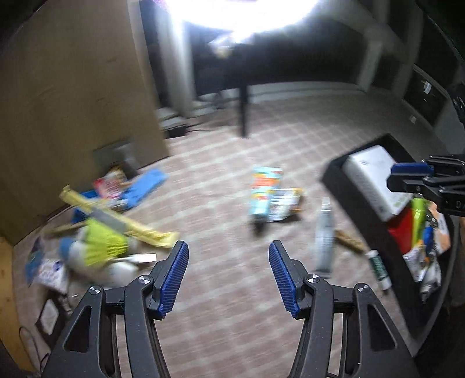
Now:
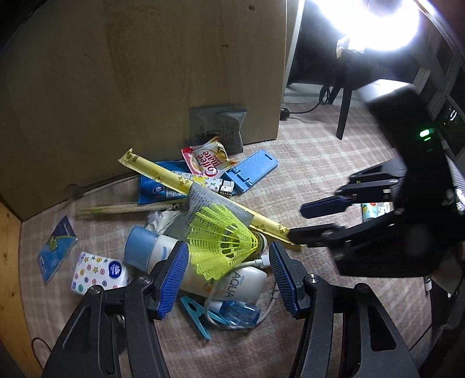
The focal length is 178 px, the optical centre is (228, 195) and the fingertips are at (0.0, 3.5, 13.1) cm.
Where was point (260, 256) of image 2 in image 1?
[133, 254]
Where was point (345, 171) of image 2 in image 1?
[239, 169]
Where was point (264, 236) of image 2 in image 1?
[136, 239]
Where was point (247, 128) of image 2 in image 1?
[139, 154]
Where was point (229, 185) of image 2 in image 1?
[123, 202]
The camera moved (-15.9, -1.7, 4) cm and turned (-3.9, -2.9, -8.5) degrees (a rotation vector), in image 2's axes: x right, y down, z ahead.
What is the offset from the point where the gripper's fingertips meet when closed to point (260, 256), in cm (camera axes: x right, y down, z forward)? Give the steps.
Match in image 1: (133, 254)
Lens distortion: too large to triangulate
Depth ≈ 17.4 cm
Right of the camera ≈ 3.3 cm
Down from the camera ≈ 6.3 cm
Offset = (right, down, depth) − fingertips = (3.3, 6.3, 17.4) − (0.0, 3.5, 13.1) = (3.3, 2.8, 4.3) cm
Would closing now pinch that exact spot? no
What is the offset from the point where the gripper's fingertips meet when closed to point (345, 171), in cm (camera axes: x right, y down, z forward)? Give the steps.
Match in image 1: (239, 169)
Lens distortion: too large to triangulate
Depth ≈ 25.3 cm
Right of the camera ≈ 20.1 cm
Down from the camera ≈ -4.1 cm
Offset = (right, down, depth) − fingertips = (20.1, -4.1, 25.3) − (0.0, 3.5, 13.1) = (20.1, -7.6, 12.2) cm
Would closing now pinch that exact spot? no
